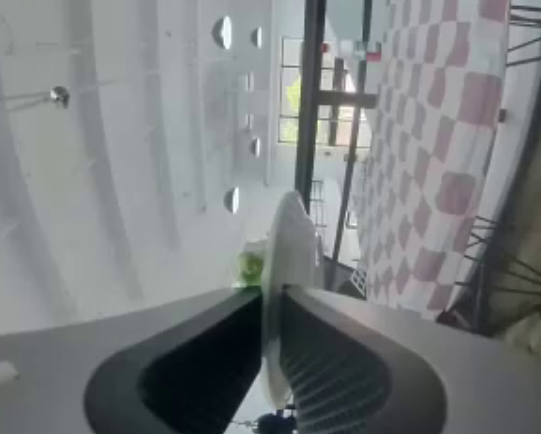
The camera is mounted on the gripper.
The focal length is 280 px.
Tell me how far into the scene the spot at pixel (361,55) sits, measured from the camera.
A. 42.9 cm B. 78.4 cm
B
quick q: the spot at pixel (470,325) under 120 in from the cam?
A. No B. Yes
B
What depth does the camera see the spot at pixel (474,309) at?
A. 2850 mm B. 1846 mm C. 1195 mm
C
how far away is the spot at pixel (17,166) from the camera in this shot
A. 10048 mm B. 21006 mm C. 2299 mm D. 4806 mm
C
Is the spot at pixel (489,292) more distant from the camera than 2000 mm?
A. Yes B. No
B
